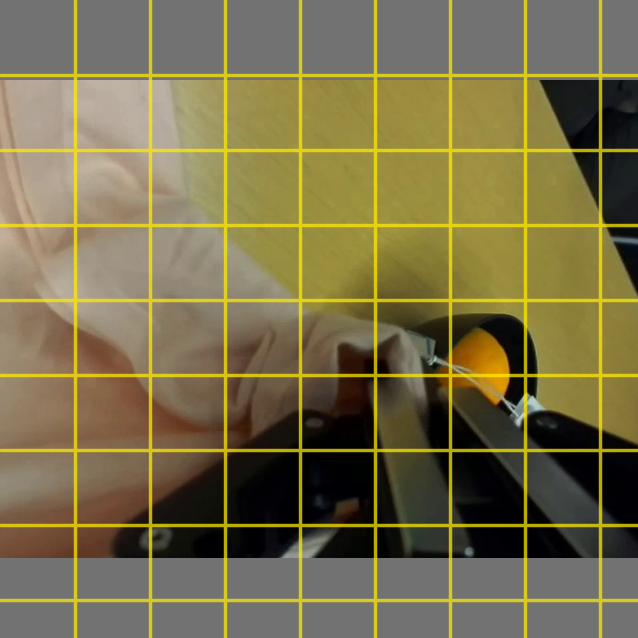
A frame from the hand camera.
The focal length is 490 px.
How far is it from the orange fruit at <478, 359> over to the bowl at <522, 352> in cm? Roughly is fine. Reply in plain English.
Roughly 6cm in a straight line.
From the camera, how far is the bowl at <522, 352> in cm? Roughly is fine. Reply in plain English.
The camera is 34cm from the bowl at <522, 352>.
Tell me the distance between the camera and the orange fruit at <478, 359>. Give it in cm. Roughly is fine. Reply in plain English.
I'd say 30cm.
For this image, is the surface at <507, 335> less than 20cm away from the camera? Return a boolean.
false
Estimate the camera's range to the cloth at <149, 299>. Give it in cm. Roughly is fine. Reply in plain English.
Looks like 17cm.
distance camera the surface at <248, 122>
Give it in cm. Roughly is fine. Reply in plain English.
Maybe 22cm.
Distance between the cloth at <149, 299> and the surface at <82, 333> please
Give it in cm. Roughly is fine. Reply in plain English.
Roughly 3cm in a straight line.
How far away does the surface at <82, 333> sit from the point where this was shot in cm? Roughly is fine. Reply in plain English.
It's about 18cm away.
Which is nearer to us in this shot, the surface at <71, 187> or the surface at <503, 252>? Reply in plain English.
I'd say the surface at <71, 187>.
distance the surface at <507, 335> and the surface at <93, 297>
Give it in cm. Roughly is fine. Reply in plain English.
27cm or so.
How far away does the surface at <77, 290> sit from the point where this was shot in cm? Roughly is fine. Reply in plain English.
16cm.
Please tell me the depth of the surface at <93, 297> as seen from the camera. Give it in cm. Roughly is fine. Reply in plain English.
Around 16cm.
